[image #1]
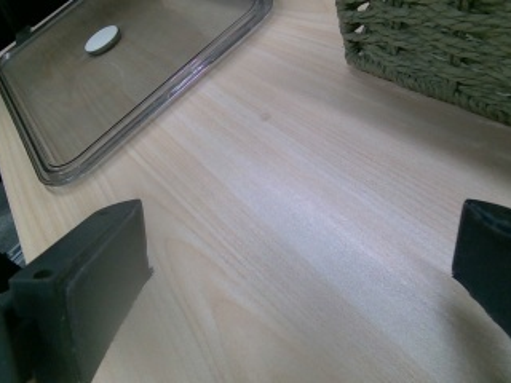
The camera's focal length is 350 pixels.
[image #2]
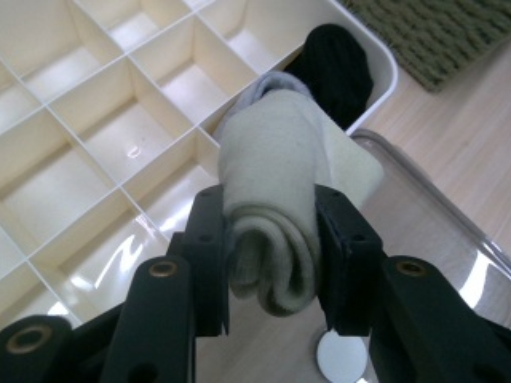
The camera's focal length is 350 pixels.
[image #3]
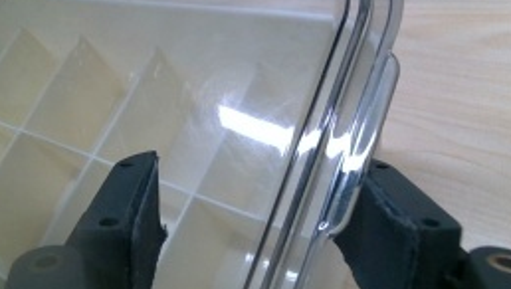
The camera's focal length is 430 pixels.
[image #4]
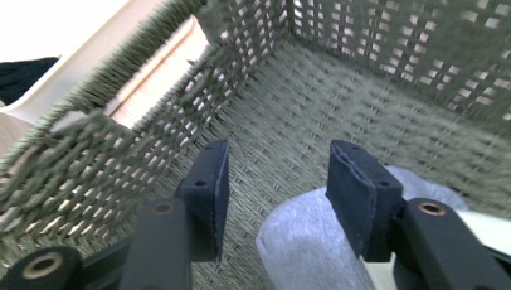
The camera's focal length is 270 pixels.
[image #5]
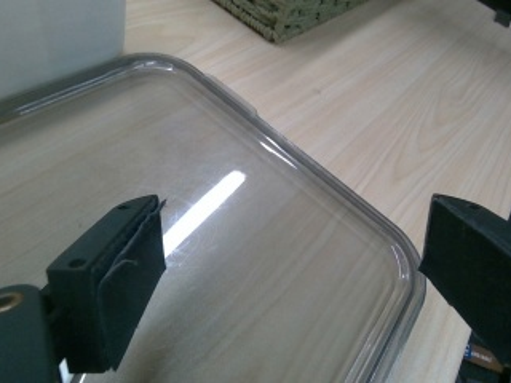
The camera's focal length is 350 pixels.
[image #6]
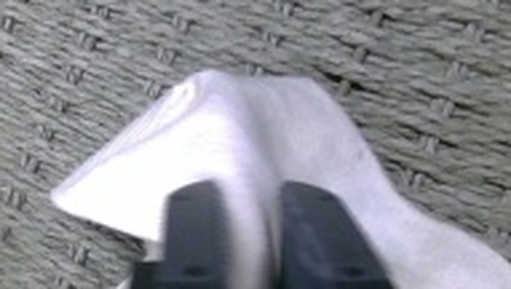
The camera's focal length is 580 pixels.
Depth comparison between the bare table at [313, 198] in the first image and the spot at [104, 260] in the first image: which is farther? The bare table at [313, 198] in the first image.
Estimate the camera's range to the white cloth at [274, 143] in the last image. 14.0 cm.
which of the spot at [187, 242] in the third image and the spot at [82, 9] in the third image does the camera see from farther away The spot at [82, 9] in the third image.
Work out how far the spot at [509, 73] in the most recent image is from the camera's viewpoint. 16.3 cm.
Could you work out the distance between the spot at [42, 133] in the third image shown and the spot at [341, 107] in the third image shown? 18.2 cm.
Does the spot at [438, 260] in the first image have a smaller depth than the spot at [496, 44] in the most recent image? Yes.
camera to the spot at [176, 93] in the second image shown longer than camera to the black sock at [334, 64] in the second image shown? Yes.
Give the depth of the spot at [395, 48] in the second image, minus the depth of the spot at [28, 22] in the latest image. 14.0 cm.
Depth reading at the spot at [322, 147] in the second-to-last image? 21.2 cm.
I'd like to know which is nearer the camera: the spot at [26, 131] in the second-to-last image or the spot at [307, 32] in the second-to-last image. The spot at [26, 131] in the second-to-last image.
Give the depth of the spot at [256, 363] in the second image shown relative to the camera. 21.9 cm.
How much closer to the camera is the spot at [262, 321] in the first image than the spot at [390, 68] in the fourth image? 9.1 cm.
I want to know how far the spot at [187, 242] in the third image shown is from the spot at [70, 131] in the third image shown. 11.5 cm.
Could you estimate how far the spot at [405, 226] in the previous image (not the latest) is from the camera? 19.3 cm.
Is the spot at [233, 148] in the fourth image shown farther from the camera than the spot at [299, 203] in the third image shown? Yes.
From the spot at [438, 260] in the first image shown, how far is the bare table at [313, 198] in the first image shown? 5.4 cm.
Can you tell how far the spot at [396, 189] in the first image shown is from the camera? 13.6 cm.
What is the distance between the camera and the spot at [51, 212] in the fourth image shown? 16.4 cm.
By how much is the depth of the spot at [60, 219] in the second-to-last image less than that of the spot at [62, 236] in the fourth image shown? 3.5 cm.
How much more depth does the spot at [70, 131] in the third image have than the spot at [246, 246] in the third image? 4.2 cm.
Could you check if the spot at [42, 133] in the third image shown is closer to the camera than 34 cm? Yes.
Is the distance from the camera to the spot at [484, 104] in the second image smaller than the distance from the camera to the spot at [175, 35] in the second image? No.
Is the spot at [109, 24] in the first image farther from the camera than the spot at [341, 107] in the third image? Yes.
